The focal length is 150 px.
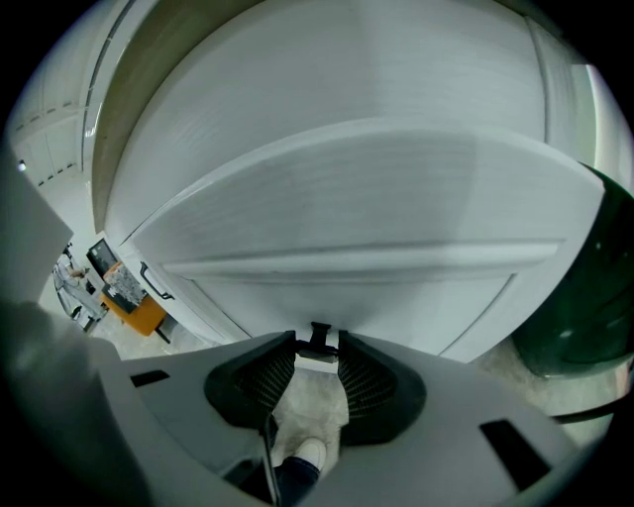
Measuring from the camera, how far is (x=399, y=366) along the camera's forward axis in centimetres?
5.5

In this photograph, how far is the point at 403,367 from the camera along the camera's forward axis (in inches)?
2.12

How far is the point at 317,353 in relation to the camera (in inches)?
3.87

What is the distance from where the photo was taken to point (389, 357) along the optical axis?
64 millimetres
